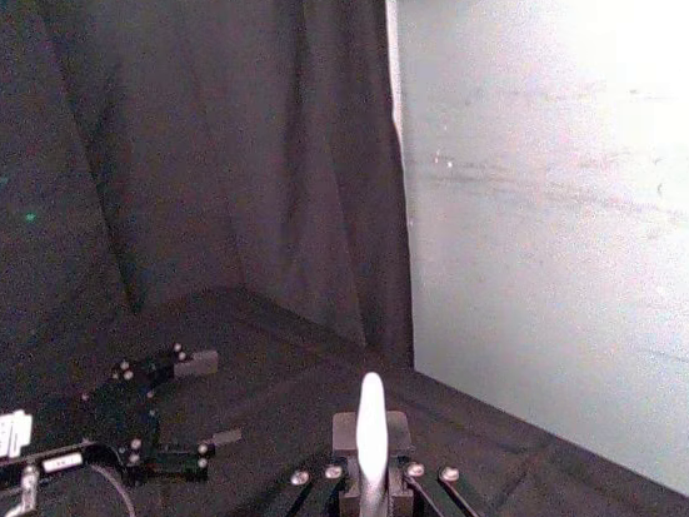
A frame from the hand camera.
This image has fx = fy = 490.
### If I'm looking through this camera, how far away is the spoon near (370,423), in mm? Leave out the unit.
143

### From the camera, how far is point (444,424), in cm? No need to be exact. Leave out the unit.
48

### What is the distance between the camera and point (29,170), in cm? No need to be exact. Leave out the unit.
64

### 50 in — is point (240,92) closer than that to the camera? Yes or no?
yes

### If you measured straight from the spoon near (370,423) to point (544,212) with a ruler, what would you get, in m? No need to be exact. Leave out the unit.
0.65

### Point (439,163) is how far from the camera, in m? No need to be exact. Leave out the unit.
0.83

